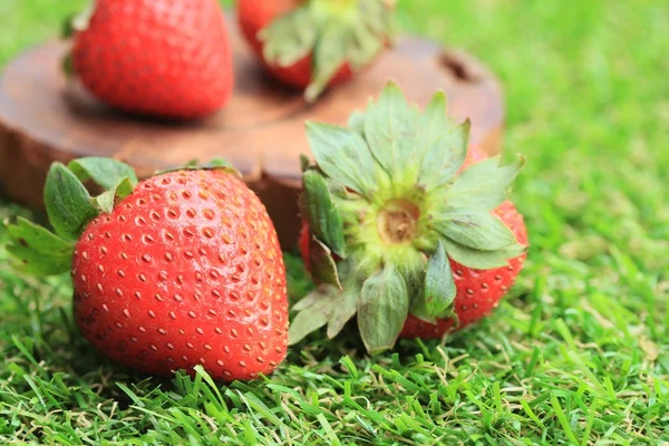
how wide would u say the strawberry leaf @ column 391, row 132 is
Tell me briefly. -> That'd be about 9 mm.
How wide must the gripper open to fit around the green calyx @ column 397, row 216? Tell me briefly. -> It measures about 42 mm.
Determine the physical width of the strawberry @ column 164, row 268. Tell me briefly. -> 34 mm
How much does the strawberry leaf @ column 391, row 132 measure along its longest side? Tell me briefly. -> I'd say 17 mm.
